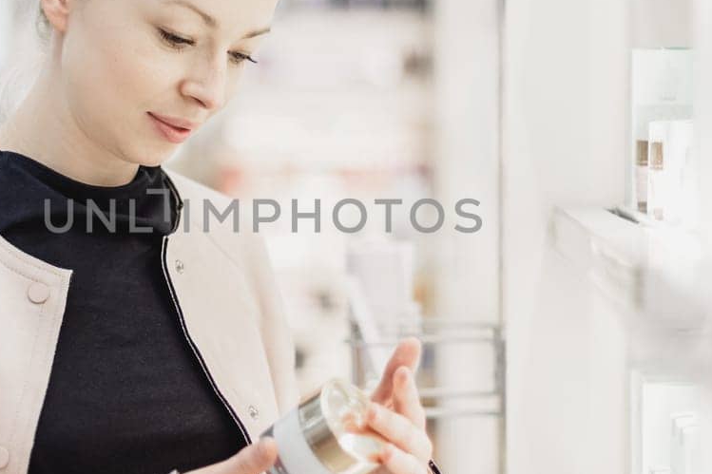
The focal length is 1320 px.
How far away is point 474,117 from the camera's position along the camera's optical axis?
111 inches

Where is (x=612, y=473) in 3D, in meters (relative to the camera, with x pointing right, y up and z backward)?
(0.31, -0.28, -1.62)

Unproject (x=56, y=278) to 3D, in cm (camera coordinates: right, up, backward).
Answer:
(-28, -4, -123)

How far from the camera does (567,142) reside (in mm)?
1566

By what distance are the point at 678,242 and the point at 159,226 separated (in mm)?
560

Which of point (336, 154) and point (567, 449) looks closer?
point (567, 449)

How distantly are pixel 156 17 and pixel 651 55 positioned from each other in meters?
0.56

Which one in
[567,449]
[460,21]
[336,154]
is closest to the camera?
[567,449]

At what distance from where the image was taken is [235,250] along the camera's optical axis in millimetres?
1398

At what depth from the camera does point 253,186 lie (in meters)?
5.80

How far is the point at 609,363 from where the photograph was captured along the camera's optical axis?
1.59 m

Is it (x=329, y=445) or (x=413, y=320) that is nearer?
(x=329, y=445)

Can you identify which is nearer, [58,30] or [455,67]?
[58,30]

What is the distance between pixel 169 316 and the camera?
1.29 m

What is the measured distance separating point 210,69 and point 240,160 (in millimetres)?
4612

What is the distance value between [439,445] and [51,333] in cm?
453

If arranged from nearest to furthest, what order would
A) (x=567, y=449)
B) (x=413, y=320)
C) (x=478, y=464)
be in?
(x=567, y=449)
(x=413, y=320)
(x=478, y=464)

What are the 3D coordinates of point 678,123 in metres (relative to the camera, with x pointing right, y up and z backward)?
(0.28, 0.10, -1.18)

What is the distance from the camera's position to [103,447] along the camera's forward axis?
3.93ft

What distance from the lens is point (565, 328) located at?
160 centimetres

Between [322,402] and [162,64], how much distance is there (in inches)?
15.3

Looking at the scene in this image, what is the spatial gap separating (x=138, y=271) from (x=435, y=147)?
4.52 metres

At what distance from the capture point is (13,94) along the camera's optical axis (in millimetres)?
1496
